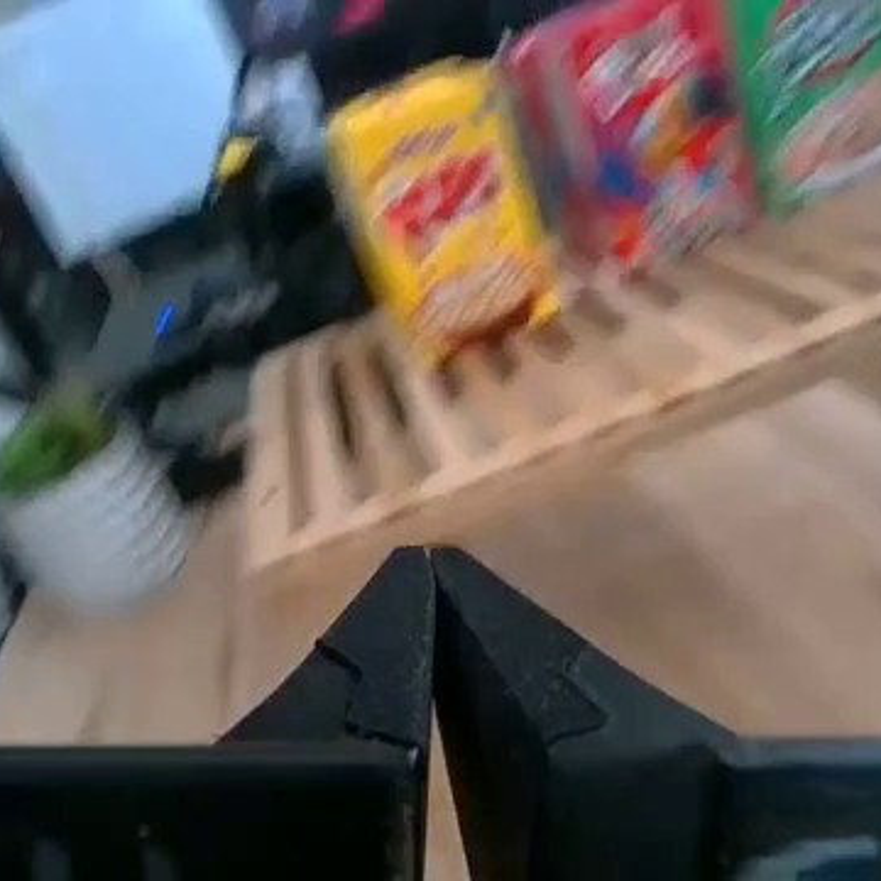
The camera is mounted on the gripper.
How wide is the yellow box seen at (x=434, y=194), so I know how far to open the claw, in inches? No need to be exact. 3 inches
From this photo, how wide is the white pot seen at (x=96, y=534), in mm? 137 millimetres
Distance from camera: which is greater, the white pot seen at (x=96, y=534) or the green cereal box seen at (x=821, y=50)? the white pot
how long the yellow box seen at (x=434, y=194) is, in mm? 125 millimetres
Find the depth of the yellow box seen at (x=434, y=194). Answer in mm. 369 millimetres
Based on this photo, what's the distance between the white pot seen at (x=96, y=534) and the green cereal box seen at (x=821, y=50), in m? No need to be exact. 0.56 metres
